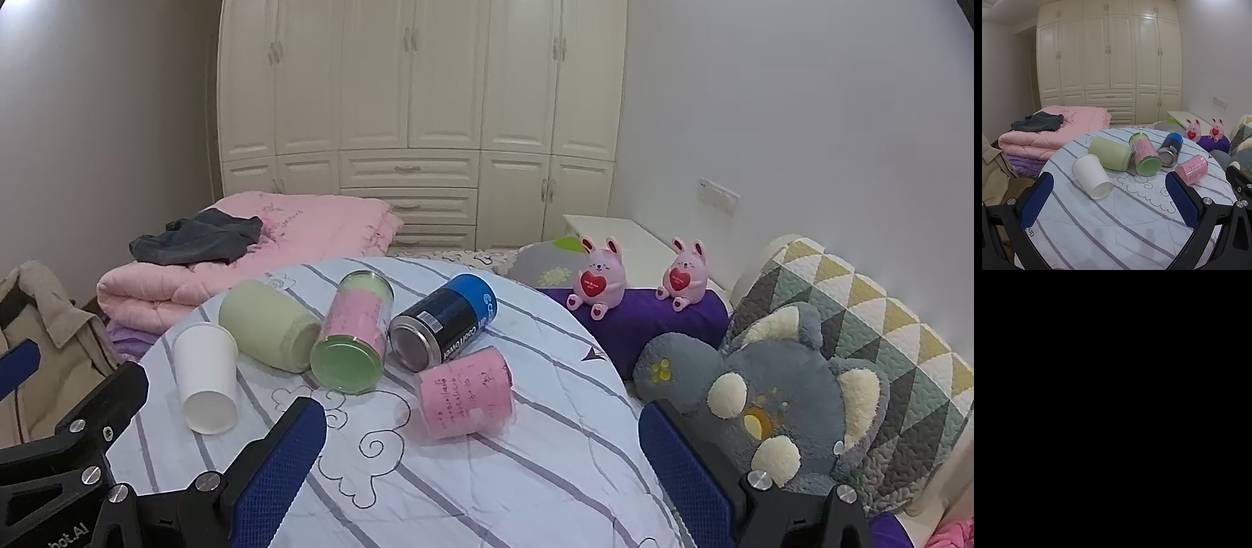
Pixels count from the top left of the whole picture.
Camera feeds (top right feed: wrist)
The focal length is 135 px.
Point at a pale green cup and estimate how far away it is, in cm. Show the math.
Position in the image: (1111, 153)
Edges: (1088, 148), (1130, 161)
Size in the image = sqrt((1130 - 1088)**2 + (161 - 148)**2) = 44 px
True size ~ 11.1 cm
Distance = focal length * true size / size in the image = 135 * 11.1 / 44 = 34.1 cm
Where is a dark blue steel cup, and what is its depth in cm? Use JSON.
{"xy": [1170, 150], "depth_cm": 32.9}
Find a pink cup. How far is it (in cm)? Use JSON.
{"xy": [1191, 169], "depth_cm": 25.3}
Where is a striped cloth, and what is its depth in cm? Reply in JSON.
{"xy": [1112, 219], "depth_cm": 21.4}
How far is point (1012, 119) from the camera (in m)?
2.484
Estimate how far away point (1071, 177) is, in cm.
32.9
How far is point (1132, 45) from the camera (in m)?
1.696
